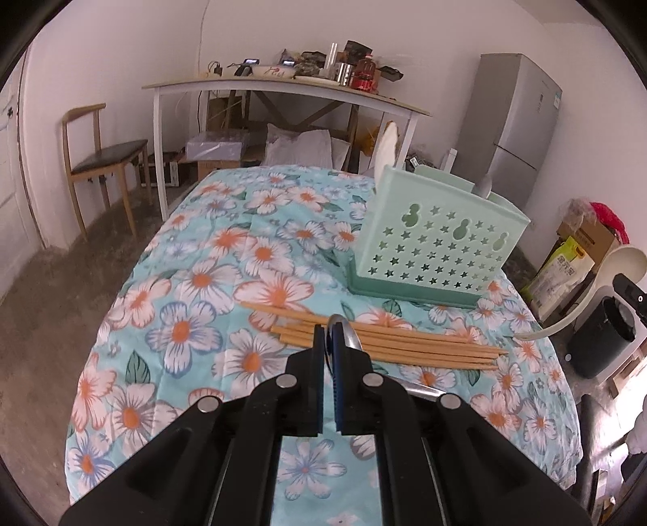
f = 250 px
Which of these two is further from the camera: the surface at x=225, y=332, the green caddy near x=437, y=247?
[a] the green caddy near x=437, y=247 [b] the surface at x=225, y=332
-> [a] the green caddy near x=437, y=247
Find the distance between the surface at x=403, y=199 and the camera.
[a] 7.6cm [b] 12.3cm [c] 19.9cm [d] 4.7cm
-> [c] 19.9cm
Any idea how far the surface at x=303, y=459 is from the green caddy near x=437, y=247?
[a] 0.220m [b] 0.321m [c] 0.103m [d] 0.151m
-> [a] 0.220m
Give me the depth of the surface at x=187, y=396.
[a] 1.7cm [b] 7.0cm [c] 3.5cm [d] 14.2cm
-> [d] 14.2cm
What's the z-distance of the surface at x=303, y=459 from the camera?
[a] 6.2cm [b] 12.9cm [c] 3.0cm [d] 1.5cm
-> [b] 12.9cm
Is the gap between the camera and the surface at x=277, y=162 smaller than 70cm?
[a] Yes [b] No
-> [b] No
